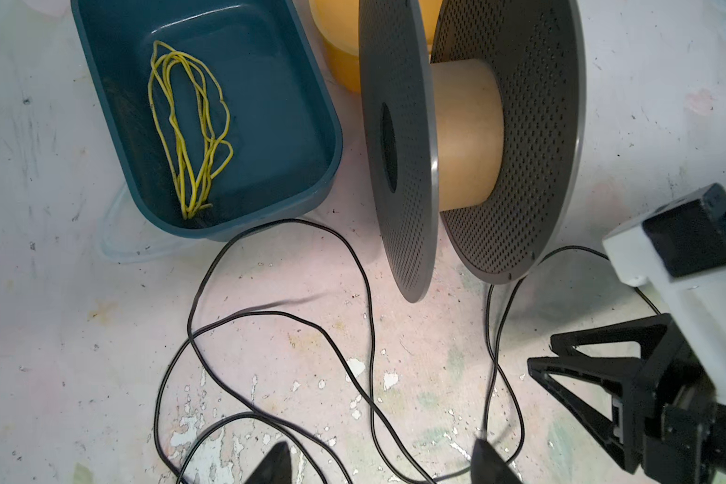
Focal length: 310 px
Operator: What's the spacing between the jaw tips and the dark blue bin at (x=220, y=11) in cm?
Robot: 40.7
Operator: What's the camera depth reading for the spool at (x=473, y=120) in cm?
Robot: 17.8
Operator: how far is the spool at (x=473, y=120) off the gripper centerline, left or right in cm?
Robot: right 5.6
Operator: up or down, gripper frame, gripper line to the spool at (x=473, y=120), how far
(in cm)
Robot: up 7.9
